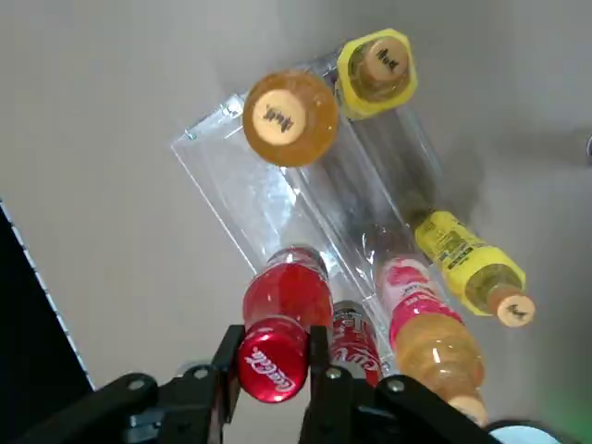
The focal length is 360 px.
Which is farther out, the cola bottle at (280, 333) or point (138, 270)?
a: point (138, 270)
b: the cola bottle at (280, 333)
a
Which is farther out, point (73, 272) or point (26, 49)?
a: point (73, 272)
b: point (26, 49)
a
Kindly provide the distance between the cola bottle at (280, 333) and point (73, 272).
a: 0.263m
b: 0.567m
b
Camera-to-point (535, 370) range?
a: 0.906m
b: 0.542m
b
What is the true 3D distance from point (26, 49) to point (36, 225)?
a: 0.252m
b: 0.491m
a
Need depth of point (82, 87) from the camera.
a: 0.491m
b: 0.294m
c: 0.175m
a
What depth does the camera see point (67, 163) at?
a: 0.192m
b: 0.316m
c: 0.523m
c
